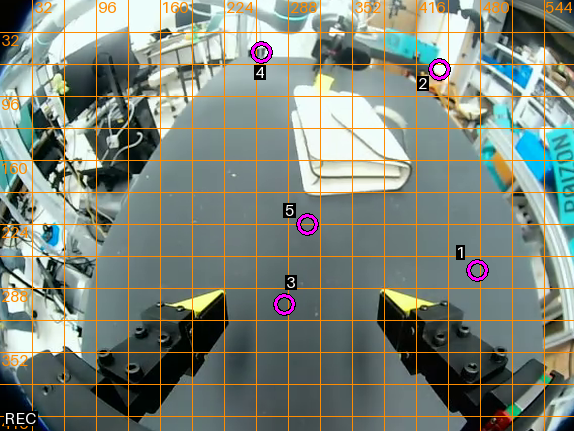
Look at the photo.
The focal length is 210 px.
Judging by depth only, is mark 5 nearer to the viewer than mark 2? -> Yes
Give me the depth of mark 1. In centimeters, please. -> The depth is 19.6 centimeters.
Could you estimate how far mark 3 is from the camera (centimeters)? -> Depth: 18.5 centimeters.
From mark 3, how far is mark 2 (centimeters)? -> Somewhere around 394.6 centimeters.
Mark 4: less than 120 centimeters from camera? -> No
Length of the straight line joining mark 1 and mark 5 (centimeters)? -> 24.4 centimeters
